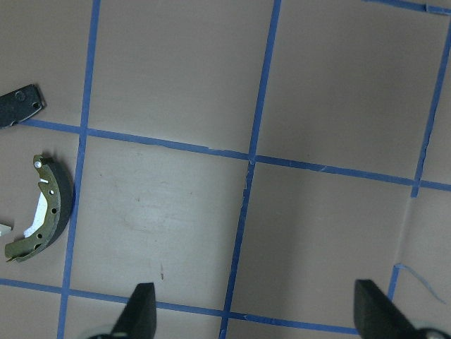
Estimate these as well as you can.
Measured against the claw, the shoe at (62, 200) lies left.
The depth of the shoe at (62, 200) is 17.5 inches.
